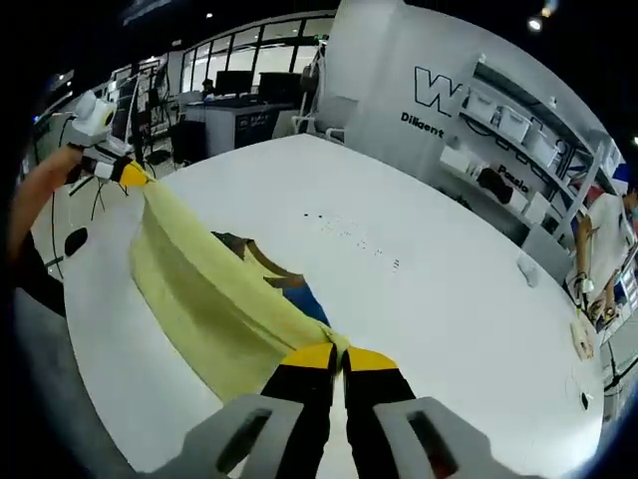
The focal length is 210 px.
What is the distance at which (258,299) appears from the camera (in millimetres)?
134

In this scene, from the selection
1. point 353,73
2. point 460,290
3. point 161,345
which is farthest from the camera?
point 353,73

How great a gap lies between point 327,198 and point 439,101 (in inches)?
87.29

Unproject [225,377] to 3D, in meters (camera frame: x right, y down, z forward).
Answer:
(-0.115, 0.141, 0.181)

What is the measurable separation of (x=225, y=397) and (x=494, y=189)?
210.0 centimetres

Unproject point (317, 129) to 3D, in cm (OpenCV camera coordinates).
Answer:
(-14.6, -136.7, 210.9)

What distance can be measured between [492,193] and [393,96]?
1520mm

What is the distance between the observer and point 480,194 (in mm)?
1823

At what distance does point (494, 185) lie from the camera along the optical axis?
137.2 centimetres

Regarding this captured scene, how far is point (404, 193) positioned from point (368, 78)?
6.207 feet

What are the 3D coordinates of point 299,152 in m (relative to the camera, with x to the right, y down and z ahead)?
(-0.122, -0.387, 0.767)

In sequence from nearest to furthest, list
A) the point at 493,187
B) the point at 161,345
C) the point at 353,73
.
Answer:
the point at 161,345, the point at 493,187, the point at 353,73

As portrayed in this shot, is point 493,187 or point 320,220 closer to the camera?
point 320,220

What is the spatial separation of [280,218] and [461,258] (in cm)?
47.1

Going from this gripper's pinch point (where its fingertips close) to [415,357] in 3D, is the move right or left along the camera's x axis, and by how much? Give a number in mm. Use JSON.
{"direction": "right", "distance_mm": 120}

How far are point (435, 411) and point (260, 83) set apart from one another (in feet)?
13.267

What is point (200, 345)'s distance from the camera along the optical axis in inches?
7.73

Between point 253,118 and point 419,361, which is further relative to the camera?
point 253,118

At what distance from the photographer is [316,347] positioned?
0.103 meters

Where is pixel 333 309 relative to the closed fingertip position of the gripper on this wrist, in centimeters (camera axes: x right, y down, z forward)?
(-0.7, 3.7, 18.8)

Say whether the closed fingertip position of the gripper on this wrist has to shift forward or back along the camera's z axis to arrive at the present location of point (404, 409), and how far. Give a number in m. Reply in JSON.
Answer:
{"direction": "back", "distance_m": 0.076}

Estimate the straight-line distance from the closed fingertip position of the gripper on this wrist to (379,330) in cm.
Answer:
20.0

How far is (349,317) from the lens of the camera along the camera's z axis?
1.018 feet

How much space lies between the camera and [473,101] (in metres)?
1.135

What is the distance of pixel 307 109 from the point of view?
2.095 m

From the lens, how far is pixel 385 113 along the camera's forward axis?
2033mm

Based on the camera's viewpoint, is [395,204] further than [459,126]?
No
